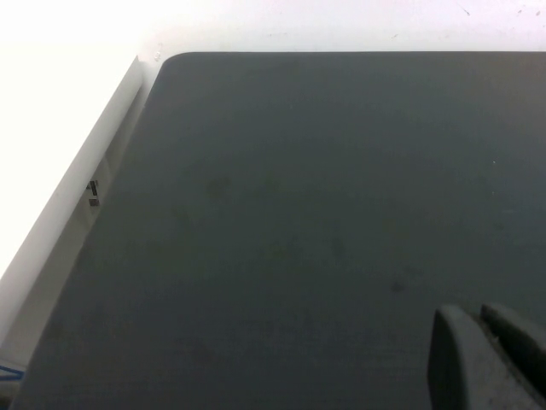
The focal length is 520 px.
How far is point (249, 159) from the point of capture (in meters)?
0.44

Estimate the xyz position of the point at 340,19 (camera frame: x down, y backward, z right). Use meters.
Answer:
(-0.230, -0.606, 0.082)

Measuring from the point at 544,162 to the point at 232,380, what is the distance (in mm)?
329

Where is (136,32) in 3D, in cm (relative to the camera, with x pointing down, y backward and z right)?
(-22.2, -62.8, -16.1)

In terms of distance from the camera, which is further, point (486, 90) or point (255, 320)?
point (486, 90)

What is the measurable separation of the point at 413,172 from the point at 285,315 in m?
0.18

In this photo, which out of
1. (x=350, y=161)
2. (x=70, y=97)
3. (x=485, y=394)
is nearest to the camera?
(x=485, y=394)

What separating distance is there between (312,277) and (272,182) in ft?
0.34

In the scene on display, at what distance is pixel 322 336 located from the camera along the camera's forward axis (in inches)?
12.13

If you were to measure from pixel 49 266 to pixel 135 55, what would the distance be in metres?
0.30

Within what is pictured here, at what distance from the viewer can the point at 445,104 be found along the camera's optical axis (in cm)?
51.4

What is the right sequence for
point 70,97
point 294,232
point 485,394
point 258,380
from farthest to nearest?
1. point 70,97
2. point 294,232
3. point 258,380
4. point 485,394

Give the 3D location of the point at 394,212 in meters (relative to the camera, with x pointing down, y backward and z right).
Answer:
(-0.003, -0.390, 0.094)

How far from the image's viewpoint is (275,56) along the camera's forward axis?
58.4 centimetres

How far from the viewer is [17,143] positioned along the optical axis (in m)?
0.47

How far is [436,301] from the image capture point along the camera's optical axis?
328mm

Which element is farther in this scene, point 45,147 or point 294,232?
point 45,147

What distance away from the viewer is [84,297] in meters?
0.33

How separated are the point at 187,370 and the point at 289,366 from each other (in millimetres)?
58

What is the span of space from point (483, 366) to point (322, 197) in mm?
317

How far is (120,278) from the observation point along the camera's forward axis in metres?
0.34

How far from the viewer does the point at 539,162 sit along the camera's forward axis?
44.5 centimetres
